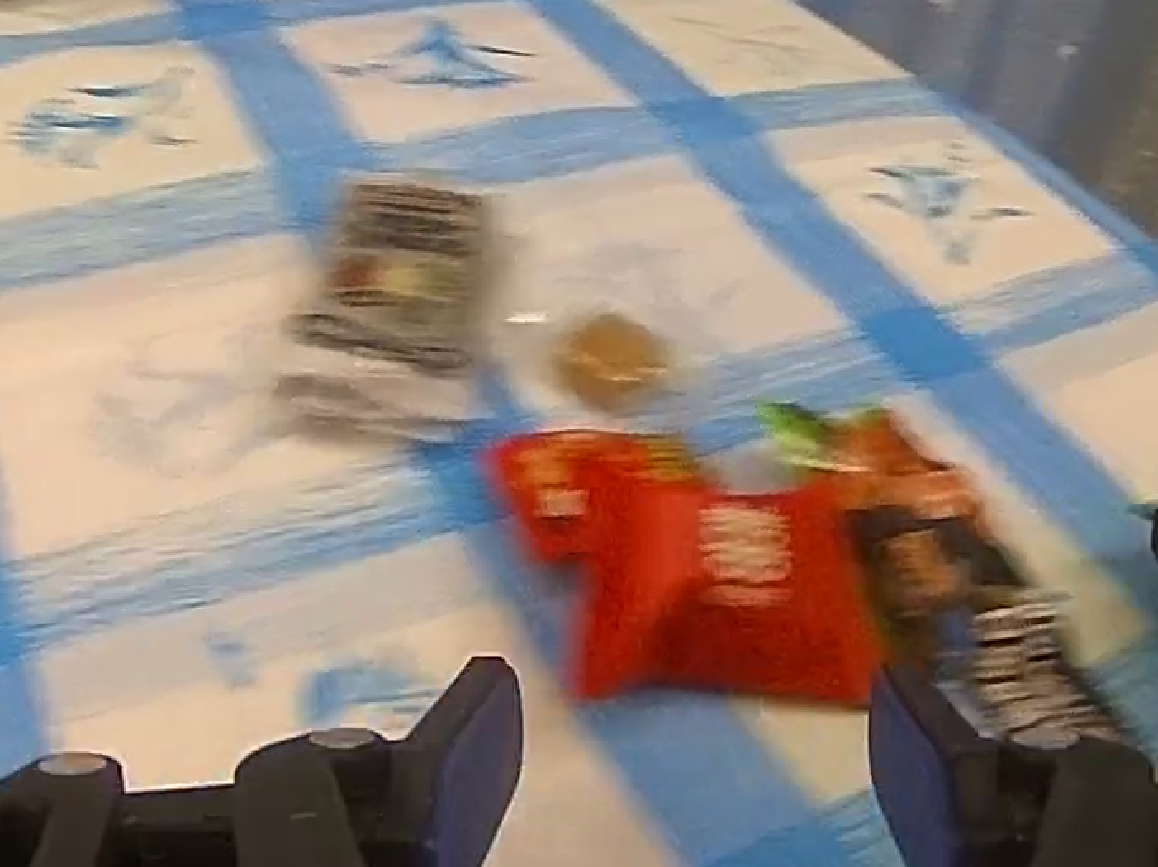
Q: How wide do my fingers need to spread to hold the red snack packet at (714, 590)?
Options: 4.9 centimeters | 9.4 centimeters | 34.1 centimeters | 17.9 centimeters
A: 4.9 centimeters
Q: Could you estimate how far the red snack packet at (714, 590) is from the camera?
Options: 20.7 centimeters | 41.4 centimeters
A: 20.7 centimeters
